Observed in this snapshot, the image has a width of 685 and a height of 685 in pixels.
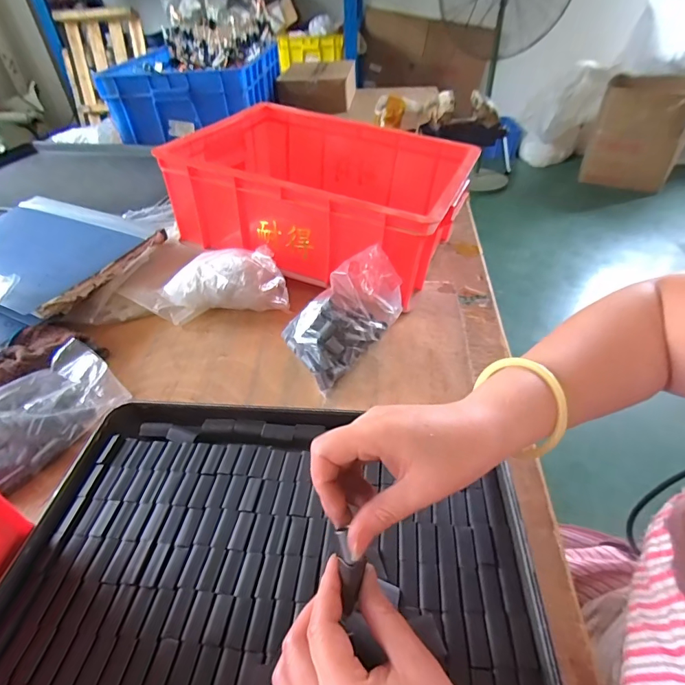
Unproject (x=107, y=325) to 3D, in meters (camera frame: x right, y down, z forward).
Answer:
(-0.316, -0.023, 0.564)

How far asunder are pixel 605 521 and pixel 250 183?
1.990ft

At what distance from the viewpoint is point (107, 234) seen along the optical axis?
0.643m

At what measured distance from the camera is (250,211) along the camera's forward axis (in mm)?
569

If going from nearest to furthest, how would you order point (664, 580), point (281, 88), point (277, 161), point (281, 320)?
point (664, 580)
point (281, 320)
point (277, 161)
point (281, 88)

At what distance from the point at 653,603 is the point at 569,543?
0.349 meters

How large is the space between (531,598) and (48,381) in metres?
0.504

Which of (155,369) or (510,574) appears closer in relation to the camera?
(510,574)

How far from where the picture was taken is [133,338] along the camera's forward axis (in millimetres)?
548

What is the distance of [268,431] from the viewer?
419mm

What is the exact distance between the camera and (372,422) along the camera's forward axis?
0.253 m

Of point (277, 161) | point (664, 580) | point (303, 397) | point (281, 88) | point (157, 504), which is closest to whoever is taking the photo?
point (664, 580)

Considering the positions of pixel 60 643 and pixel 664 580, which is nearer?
pixel 664 580

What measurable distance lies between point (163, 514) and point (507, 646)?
0.278 meters

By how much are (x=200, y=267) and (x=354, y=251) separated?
0.201 m

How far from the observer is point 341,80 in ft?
4.686

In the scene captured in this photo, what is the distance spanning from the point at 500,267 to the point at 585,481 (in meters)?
1.579

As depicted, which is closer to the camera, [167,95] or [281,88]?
[167,95]

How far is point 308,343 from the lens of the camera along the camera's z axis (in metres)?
0.468

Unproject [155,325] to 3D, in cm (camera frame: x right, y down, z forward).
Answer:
(-25.2, -2.3, 56.5)

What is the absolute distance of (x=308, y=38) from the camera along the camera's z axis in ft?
7.579

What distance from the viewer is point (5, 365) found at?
47.3 cm

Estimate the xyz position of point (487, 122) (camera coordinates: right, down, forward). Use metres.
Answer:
(0.325, -0.493, 0.940)
